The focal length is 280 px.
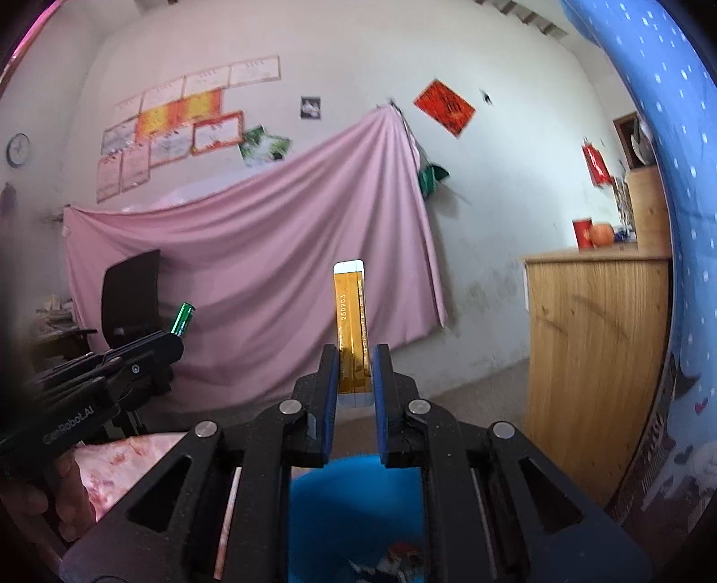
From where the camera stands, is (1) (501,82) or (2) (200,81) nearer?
(2) (200,81)

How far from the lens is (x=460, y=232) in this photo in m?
1.319

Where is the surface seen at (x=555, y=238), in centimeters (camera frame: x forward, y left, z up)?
(146.1, -136.1, 31.4)

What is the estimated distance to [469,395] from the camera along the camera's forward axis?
4.047ft

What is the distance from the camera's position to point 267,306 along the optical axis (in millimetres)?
1114

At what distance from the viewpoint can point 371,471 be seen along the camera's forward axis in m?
0.359

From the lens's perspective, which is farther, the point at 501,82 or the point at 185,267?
the point at 501,82

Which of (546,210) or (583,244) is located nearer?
(583,244)

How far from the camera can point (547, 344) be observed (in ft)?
1.778

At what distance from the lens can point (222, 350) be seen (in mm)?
1070

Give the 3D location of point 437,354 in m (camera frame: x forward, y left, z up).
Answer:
(1.315, -0.426, -0.353)

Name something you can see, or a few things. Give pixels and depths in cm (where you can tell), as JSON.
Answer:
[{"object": "wooden cabinet", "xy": [592, 350]}, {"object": "flat amber ribbon cable", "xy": [350, 314]}, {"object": "pink wall drape", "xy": [269, 269], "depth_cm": 110.3}, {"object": "black office chair", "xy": [130, 301], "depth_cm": 87.5}, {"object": "red cup", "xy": [581, 233], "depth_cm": 55.2}, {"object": "battery", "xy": [183, 319]}]

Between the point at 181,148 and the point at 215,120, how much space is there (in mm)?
222

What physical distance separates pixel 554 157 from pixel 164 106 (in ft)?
8.456

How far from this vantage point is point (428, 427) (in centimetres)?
6.7

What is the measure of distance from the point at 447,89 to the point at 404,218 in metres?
0.968

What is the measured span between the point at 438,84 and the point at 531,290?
141.7 cm

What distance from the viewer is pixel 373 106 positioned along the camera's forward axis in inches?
47.97
